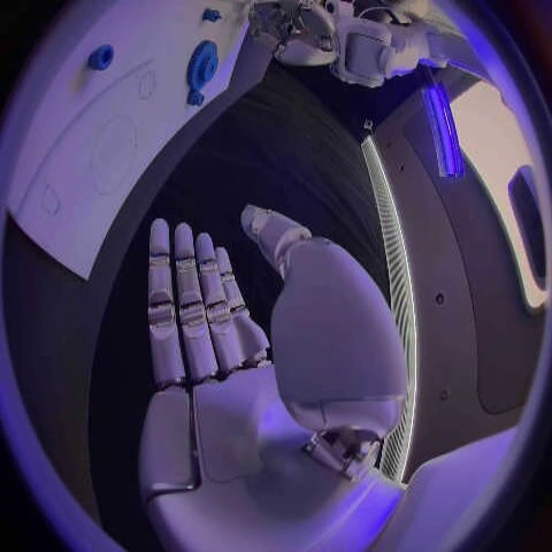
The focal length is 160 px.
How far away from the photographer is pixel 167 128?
0.482 ft
